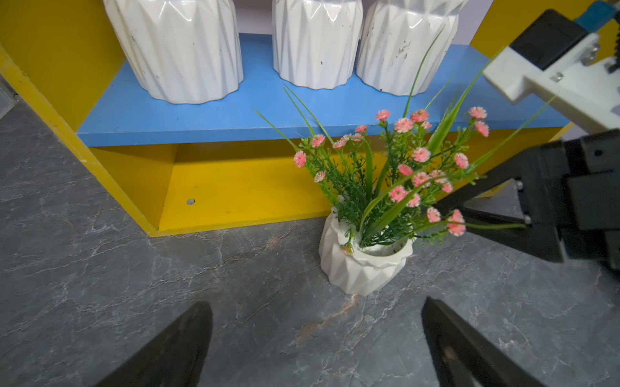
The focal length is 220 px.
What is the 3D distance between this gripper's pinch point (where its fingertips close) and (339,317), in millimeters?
158

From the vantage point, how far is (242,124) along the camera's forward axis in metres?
0.180

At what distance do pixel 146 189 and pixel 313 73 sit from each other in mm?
214

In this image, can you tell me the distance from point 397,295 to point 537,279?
0.197 m

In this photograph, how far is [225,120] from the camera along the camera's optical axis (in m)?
0.181

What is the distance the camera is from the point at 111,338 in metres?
0.199

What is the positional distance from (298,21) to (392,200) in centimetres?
16.4

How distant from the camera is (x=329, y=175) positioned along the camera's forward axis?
16.7cm

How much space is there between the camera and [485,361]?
0.062 meters

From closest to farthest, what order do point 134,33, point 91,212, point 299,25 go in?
point 134,33 < point 299,25 < point 91,212

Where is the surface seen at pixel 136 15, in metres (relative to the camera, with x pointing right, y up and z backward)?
(-0.114, 0.107, -0.141)

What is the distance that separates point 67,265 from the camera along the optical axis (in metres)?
0.231

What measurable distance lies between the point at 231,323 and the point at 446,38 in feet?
1.089

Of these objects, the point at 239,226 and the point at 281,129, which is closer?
the point at 281,129

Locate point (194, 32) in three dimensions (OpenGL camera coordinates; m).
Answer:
(-0.084, 0.105, -0.154)

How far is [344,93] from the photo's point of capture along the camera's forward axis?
0.229 metres

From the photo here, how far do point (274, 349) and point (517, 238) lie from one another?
0.699 ft

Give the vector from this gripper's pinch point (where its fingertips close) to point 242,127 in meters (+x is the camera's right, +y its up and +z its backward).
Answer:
(-0.057, 0.099, -0.083)

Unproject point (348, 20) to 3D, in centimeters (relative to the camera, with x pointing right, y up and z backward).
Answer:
(3.2, 13.9, -18.9)

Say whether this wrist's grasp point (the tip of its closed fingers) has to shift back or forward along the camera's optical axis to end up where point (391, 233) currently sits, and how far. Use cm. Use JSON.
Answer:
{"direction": "forward", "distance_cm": 7.9}

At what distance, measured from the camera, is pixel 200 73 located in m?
0.172

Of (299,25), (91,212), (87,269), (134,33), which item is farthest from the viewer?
(91,212)

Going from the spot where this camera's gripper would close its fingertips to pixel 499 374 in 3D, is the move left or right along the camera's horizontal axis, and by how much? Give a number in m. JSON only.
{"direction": "right", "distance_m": 0.050}

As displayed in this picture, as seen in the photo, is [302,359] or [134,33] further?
[302,359]

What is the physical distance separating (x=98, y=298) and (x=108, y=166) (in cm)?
13.3

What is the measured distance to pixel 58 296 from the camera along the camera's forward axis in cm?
21.4
